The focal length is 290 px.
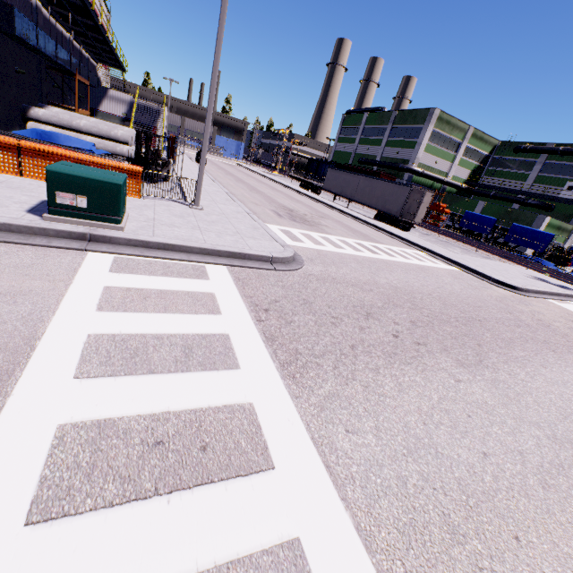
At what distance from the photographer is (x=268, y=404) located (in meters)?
3.49

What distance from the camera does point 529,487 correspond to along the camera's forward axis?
11.1 feet

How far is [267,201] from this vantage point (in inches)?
785

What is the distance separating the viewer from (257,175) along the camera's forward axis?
4538 cm

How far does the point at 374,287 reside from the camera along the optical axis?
8.73 m

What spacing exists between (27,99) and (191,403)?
24278 mm

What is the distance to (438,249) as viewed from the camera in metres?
18.8

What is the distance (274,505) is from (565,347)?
10048 millimetres

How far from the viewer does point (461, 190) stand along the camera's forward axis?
47.7 meters

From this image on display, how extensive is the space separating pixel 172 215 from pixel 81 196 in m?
3.10

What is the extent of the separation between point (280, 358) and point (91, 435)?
245 cm

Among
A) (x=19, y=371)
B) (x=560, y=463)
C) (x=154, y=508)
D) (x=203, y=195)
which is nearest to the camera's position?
(x=154, y=508)

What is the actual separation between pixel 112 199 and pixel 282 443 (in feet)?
20.7

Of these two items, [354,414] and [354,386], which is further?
[354,386]

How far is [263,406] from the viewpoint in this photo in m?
3.45

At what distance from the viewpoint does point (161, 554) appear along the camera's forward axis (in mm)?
2006

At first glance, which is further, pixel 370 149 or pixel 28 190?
pixel 370 149

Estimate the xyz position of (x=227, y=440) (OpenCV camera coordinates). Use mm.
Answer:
(-596, 1571, 2914)

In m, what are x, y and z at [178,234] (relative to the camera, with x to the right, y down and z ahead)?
(-2.88, -1.40, 7.64)

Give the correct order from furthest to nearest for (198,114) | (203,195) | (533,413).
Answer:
(198,114), (203,195), (533,413)

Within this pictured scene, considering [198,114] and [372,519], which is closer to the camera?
[372,519]

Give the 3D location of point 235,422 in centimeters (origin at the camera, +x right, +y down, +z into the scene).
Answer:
(-56, 149, 314)

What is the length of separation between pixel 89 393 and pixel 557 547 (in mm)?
4928
